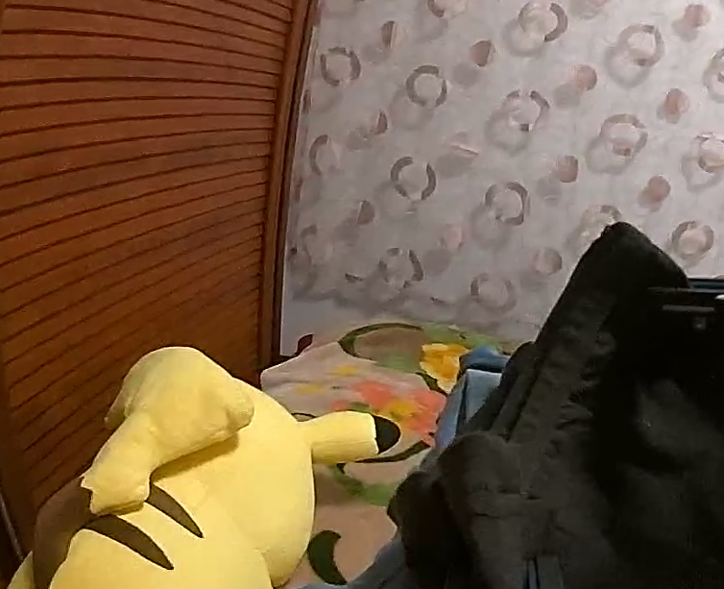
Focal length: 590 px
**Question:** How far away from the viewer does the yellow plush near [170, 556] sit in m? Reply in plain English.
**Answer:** The distance between the lens and the yellow plush near [170, 556] is 0.42 m.

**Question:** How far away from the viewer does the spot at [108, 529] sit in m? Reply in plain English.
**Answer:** The distance between the lens and the spot at [108, 529] is 0.42 m.

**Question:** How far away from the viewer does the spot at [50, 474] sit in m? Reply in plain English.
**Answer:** The distance between the lens and the spot at [50, 474] is 0.64 m.

